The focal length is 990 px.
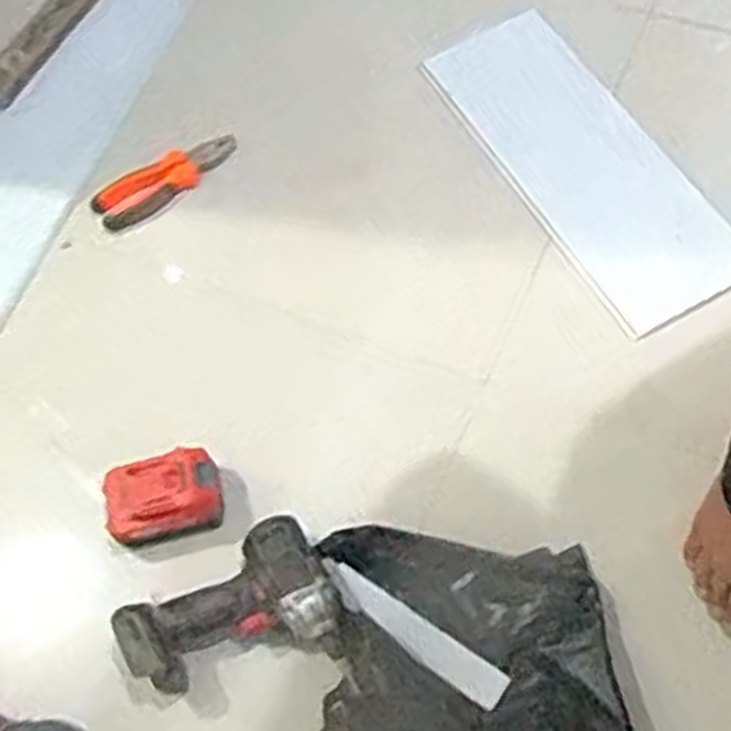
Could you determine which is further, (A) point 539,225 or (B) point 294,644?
(A) point 539,225

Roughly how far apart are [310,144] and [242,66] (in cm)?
17.3

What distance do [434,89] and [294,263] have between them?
32.2cm

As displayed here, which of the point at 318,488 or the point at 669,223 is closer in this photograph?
the point at 318,488

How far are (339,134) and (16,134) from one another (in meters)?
0.439

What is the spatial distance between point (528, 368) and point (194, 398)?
38.0 cm

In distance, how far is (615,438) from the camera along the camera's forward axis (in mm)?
1088

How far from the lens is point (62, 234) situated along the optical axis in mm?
1241

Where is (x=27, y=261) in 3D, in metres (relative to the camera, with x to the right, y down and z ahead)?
(-0.415, -0.127, 1.255)

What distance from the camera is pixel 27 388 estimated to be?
1180mm

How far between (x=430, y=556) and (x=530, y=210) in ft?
1.565

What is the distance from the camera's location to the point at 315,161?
50.75 inches

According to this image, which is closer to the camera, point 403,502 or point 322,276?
point 403,502

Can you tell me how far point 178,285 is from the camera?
47.79 inches

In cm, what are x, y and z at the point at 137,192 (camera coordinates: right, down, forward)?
(-28.2, -21.4, 125.7)

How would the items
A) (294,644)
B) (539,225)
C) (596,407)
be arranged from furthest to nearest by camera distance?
1. (539,225)
2. (596,407)
3. (294,644)

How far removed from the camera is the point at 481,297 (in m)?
1.173

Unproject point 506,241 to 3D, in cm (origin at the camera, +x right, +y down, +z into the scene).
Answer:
(17.3, -15.2, 121.4)

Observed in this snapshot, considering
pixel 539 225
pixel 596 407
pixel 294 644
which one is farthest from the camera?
pixel 539 225

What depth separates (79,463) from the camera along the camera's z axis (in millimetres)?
1145

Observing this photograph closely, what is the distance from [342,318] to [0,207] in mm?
476

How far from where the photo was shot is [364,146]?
1.304 m

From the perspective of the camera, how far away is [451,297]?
117.7 cm
